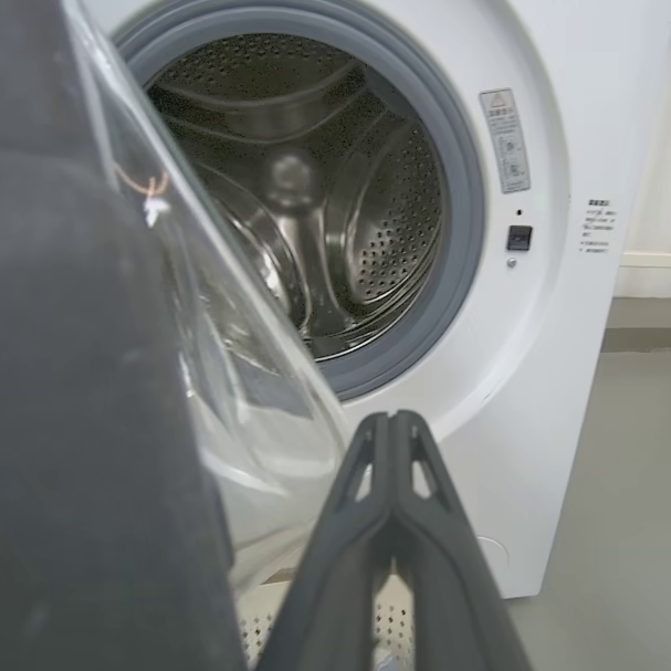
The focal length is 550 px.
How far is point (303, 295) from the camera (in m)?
0.77
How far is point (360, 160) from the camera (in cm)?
70.8
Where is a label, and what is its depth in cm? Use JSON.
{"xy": [497, 102], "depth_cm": 41.6}
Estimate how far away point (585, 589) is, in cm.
68.5
